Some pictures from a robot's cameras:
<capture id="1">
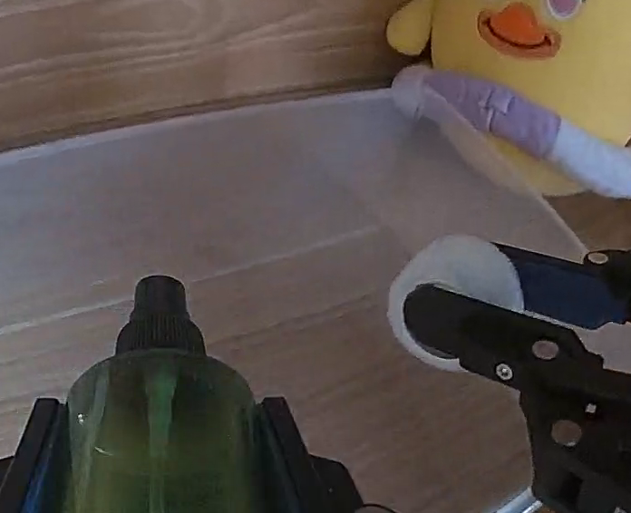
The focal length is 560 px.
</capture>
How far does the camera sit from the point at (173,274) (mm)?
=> About 229 mm from the camera.
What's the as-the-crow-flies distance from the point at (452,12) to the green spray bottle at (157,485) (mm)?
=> My estimate is 310 mm.
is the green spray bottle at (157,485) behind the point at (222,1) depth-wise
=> nope
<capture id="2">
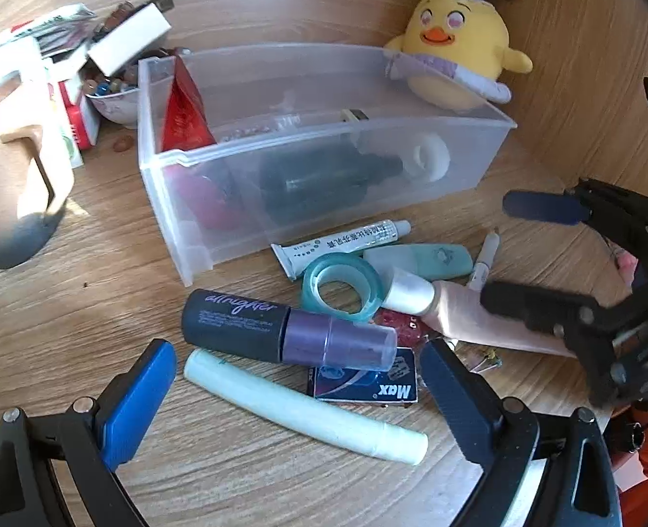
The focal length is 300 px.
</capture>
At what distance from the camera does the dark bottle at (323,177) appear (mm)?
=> It's 141 mm away.
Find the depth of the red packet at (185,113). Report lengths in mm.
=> I'd estimate 135 mm.
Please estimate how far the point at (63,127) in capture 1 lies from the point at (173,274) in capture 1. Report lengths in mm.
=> roughly 121 mm
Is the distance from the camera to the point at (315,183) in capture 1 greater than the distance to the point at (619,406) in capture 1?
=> yep
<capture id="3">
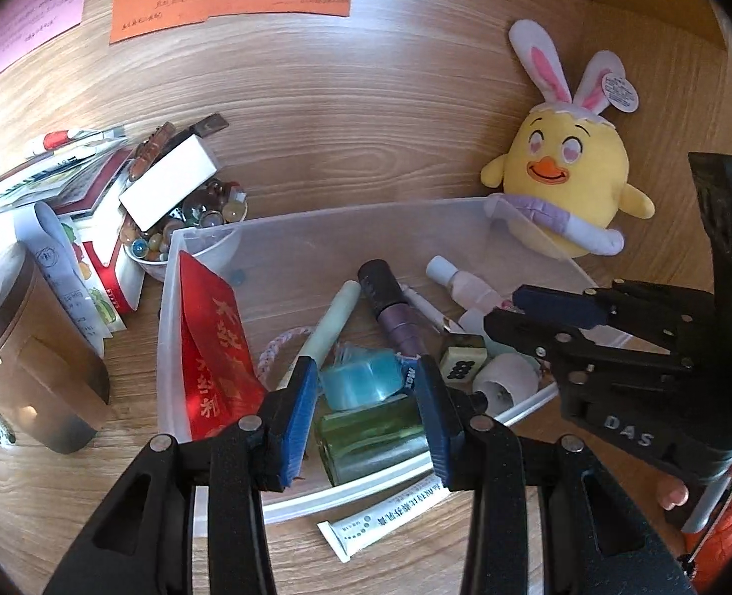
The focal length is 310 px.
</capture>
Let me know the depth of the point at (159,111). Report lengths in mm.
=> 184 mm from the camera.
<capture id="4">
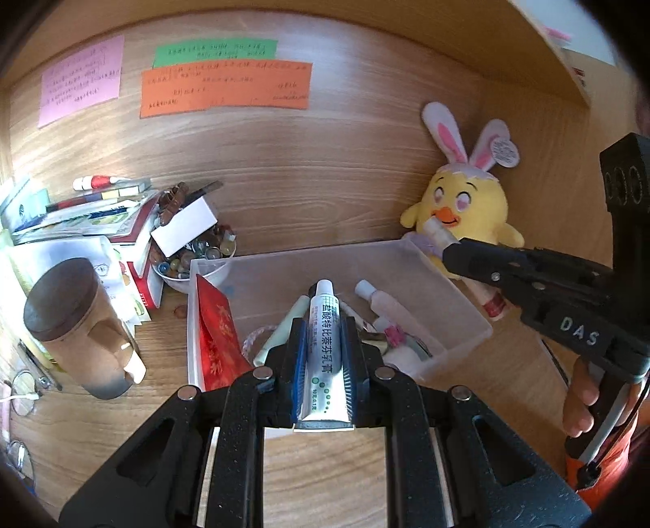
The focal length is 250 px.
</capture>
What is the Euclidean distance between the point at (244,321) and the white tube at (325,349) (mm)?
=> Looks like 184 mm.
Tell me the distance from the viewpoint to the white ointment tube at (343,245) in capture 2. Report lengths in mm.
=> About 163 mm from the camera.
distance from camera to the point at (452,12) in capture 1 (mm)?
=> Its depth is about 306 mm.
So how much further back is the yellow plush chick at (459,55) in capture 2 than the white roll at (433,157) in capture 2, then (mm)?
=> The gap is 89 mm.
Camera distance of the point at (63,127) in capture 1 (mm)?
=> I'd estimate 279 mm.
